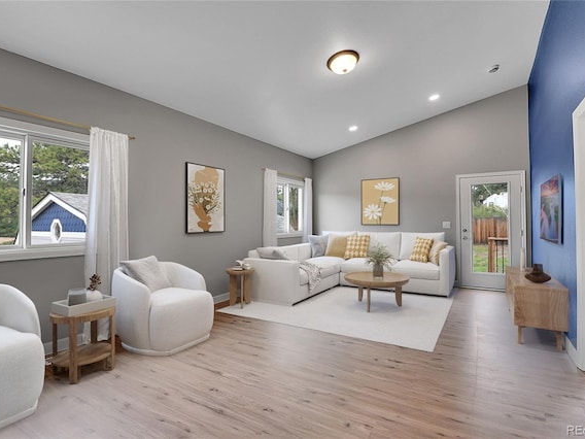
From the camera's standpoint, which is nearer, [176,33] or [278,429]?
[278,429]

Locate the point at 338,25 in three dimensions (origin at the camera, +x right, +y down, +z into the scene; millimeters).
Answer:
(425, -1784, 2949)

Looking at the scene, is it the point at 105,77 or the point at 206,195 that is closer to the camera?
the point at 105,77

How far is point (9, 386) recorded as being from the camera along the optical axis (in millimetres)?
1986

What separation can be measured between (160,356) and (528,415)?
2807 mm

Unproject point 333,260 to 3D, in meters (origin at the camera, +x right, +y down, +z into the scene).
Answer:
(0.75, 0.74, 5.84)

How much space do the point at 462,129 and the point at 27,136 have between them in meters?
6.10

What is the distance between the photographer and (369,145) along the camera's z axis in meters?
6.61

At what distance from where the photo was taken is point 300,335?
11.0 ft

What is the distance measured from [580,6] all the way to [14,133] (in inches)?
188

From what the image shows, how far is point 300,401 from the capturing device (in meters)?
2.14

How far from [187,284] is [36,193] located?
1.65 meters

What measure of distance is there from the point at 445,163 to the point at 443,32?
2919 millimetres

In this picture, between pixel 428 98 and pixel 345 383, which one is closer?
pixel 345 383

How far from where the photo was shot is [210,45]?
9.94 ft

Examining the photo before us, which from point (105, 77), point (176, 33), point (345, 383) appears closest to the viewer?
point (345, 383)

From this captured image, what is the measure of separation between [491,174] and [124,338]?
228 inches

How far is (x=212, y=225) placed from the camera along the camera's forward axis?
189 inches

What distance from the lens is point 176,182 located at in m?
4.29

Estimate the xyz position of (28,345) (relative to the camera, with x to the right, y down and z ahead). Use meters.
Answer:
(-1.66, 0.79, 2.09)

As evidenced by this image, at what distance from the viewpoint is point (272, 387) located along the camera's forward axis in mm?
2319

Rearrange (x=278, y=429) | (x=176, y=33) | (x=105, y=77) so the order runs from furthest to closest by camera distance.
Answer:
(x=105, y=77)
(x=176, y=33)
(x=278, y=429)

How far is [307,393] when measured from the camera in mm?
2240
